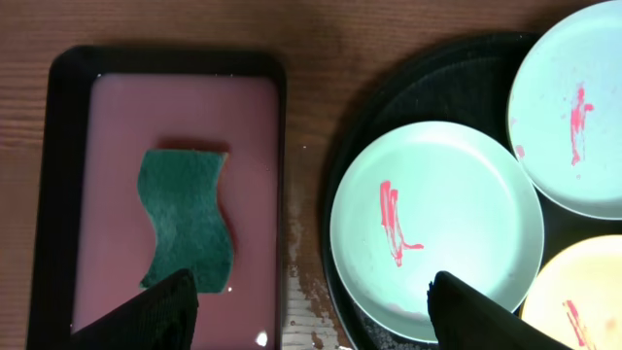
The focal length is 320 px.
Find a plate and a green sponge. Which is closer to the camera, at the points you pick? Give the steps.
Plate: at (465, 227), depth ≈ 28.3 cm
Green sponge: at (180, 173), depth ≈ 25.3 cm
Comparison: 25.3 < 28.3
Closer: green sponge
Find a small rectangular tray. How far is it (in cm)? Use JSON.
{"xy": [91, 67], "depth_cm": 26.4}
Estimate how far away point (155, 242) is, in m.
0.273
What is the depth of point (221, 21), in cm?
29.5
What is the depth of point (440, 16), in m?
0.305
